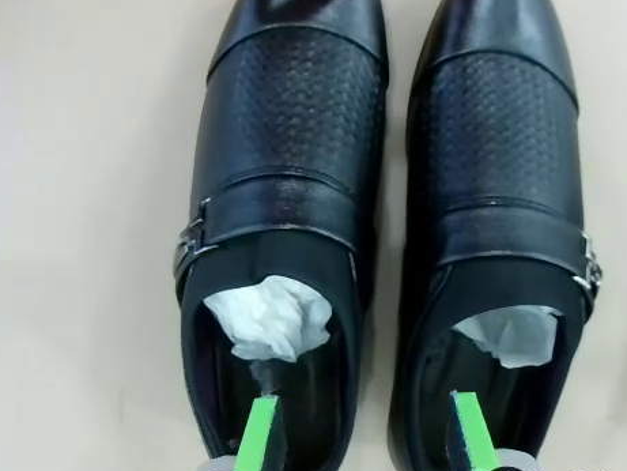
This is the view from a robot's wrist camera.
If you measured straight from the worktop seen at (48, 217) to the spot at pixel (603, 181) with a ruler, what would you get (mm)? ~319 mm.
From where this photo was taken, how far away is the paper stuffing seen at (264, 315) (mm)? ~179 mm.
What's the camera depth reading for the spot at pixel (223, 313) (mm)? ~183 mm.
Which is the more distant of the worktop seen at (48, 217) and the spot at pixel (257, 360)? The worktop seen at (48, 217).
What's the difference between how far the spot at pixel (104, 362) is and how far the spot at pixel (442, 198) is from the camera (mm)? ~86 mm.
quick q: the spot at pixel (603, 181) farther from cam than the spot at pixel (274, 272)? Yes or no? Yes.
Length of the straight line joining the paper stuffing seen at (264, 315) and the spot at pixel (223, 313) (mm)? ~16 mm.
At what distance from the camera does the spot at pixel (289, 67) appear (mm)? ~197 mm.
